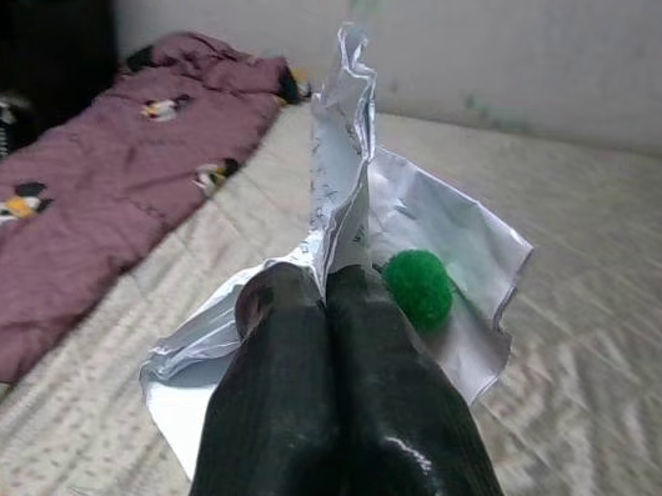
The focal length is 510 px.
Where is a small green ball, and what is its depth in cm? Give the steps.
Pixel: (419, 287)
Endpoints: (399, 251), (443, 321)
Size in pixels = sqrt((443 - 399)**2 + (321 - 251)**2) = 83 px
Physical size ~ 2.0 cm
Distance = focal length * physical size / size in pixels = 510 * 2.0 / 83 = 12.3 cm
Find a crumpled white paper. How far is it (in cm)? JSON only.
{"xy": [429, 224], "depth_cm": 12.3}
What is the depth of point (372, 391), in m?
0.06
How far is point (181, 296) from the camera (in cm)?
70.9
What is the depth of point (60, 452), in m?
0.51
